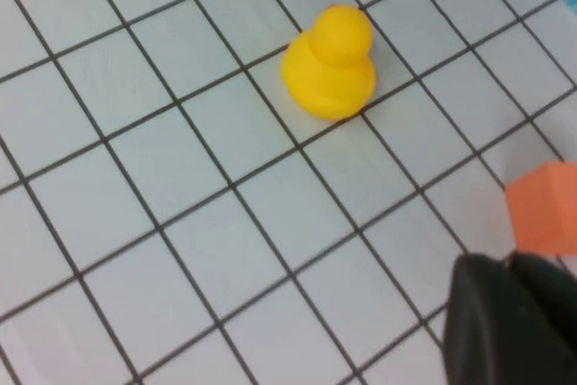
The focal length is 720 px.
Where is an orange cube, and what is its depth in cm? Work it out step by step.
Pixel: (553, 201)
Endpoints: (552, 163), (552, 254)
Apparent size = 254 - 163 = 91 px
Real size: about 4.3 cm
Distance from the camera = focal length * real size / apparent size = 720 * 4.3 / 91 = 34.0 cm
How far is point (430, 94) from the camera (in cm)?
38.0
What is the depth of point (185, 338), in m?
0.303
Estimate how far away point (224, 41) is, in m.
0.365
